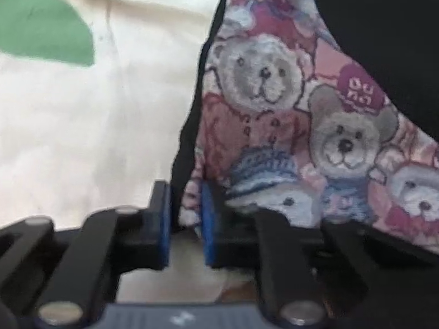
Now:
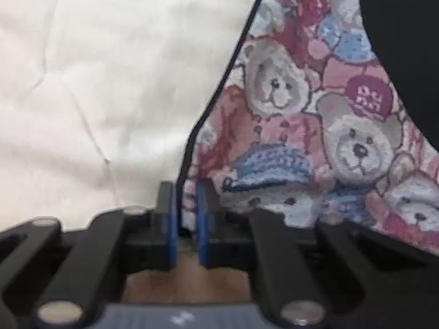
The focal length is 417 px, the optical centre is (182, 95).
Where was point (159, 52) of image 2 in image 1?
[104, 124]
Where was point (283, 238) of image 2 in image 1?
on the gripper
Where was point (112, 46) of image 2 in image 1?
[55, 128]
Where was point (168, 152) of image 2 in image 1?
hidden
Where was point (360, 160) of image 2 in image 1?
moved
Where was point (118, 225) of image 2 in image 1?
on the gripper
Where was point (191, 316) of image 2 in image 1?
on the gripper
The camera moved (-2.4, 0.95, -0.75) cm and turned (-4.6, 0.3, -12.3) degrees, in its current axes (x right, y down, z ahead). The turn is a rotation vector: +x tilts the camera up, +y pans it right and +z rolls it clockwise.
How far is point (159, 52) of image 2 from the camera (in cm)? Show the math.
Match in image 1: (104, 124)
Lens distortion: small
Without the rotation = (104, 124) rotated by (4.6, -0.3, 12.3) degrees = (101, 73)
Disparity in x = 101 - 159 = -58 px
Pixels from centre = 101 - 182 = -81 px
Depth = (focal length * move right - pixels from centre * move ahead) / disparity = (417 * (-2.4) - (-81) * (-0.75)) / (-58) = (-1000.8 - 60.75) / (-58) = -1061.55 / (-58) = 18.3 cm
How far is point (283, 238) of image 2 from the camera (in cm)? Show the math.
Match in image 1: it moves with the camera, so can't triangulate
Depth: about 8.7 cm
